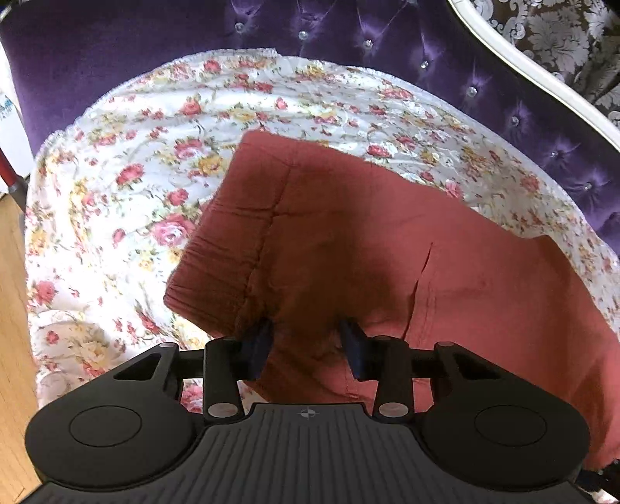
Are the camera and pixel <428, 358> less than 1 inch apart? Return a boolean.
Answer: False
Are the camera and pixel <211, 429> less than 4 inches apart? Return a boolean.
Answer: True
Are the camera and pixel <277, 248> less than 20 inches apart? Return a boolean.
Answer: True
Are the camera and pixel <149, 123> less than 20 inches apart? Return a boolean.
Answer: True
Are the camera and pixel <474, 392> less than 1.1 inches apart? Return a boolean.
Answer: False
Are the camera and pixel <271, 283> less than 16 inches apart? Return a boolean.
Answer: True
